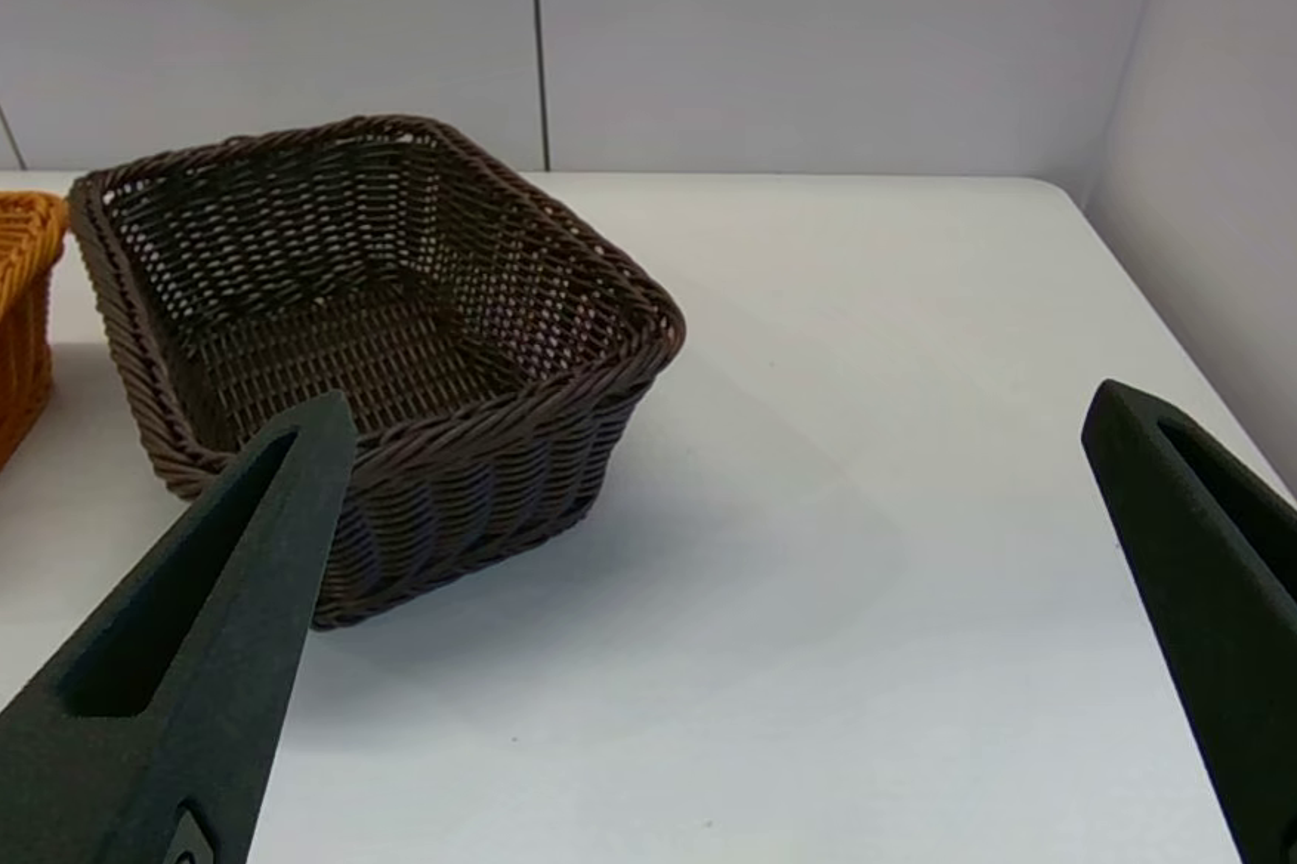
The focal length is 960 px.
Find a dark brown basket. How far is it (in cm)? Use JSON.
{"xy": [334, 256], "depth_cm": 53.4}
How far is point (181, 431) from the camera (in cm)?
32.7
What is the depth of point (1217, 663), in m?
0.095
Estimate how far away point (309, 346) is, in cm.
51.0
